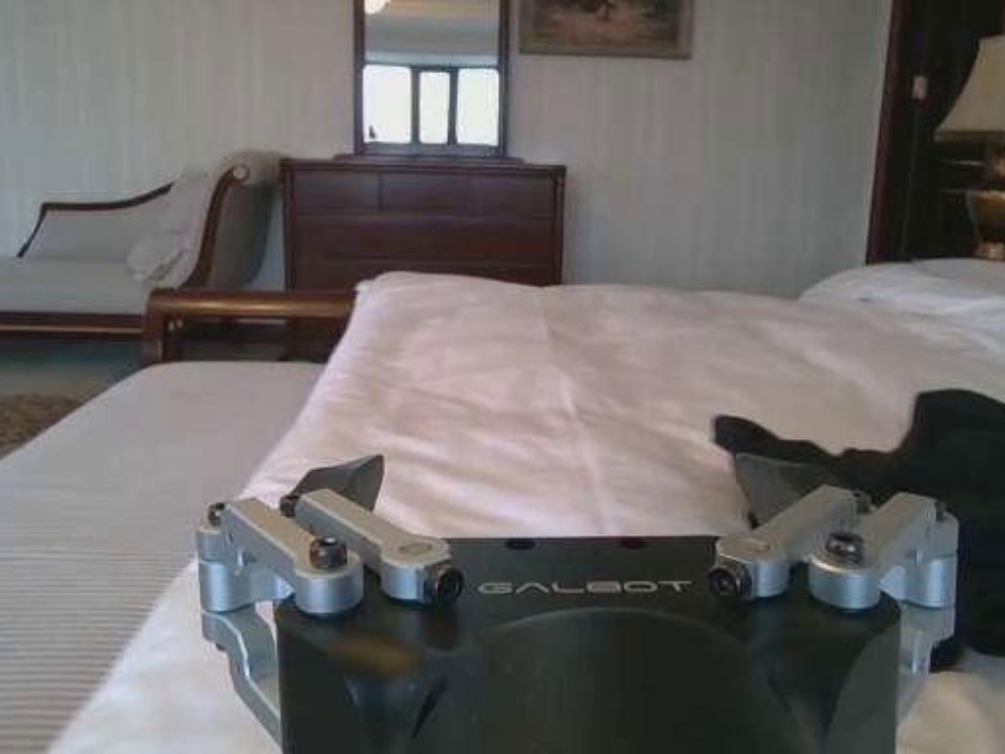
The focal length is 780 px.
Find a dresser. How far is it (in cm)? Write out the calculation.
Pixel: (370, 215)
Endpoints: (284, 225), (561, 217)
Size in pixels = √((561 - 284)² + (225 - 217)²) = 277 px
True size ≈ 113.4 cm
Distance from the camera = focal length × true size / size in pixels = 780 × 113.4 / 277 = 319.3 cm
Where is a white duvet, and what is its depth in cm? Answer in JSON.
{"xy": [527, 411], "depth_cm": 82.9}
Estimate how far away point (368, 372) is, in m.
1.007
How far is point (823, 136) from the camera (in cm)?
372.0
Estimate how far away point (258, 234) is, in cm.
327.7
